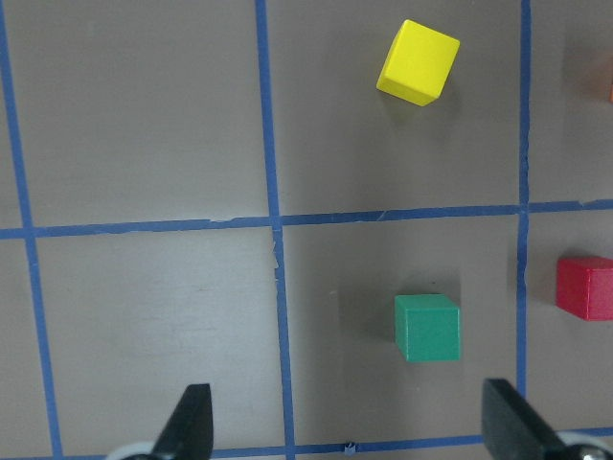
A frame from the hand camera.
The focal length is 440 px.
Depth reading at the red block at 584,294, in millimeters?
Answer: 401 mm
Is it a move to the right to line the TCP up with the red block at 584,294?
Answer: yes
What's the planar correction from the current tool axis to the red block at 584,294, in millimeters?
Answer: right 235 mm; down 27 mm
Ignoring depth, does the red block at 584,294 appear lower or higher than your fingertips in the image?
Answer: higher
